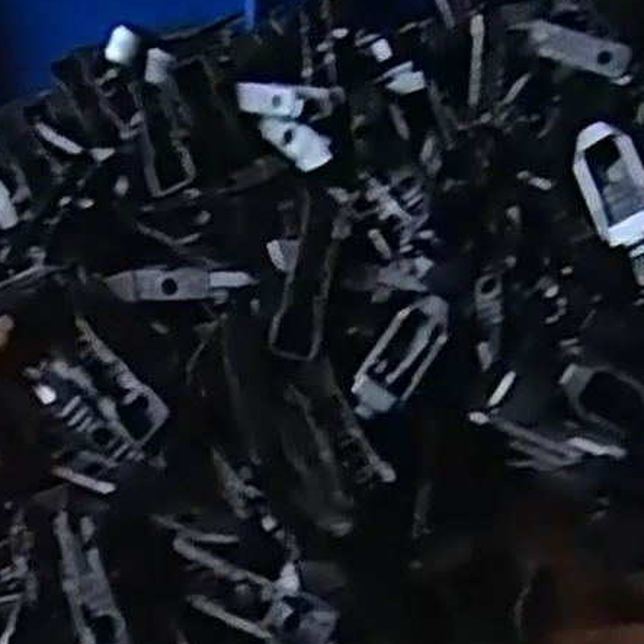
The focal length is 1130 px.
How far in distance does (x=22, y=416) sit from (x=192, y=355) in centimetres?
7.2

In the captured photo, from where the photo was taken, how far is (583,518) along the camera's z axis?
1.361ft

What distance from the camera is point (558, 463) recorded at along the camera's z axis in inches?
16.05

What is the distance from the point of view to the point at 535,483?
16.49 inches

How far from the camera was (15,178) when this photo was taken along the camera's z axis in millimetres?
486

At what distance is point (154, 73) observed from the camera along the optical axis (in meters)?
0.51

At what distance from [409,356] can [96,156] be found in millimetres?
167

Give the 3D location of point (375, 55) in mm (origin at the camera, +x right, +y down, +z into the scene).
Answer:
(22, -112, 482)

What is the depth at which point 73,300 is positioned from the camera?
1.544ft

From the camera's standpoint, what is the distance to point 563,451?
0.41m

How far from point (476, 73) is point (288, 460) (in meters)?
0.17

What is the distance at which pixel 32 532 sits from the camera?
38.0cm

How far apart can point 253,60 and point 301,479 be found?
19.8cm

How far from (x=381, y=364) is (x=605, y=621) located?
11.6cm

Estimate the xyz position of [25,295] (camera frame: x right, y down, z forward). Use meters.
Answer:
(-0.119, -0.010, 0.444)

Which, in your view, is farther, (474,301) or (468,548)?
(474,301)

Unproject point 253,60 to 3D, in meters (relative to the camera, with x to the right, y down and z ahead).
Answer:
(-0.031, -0.116, 0.500)

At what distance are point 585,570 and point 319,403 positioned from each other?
109 mm

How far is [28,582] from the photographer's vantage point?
0.36 meters
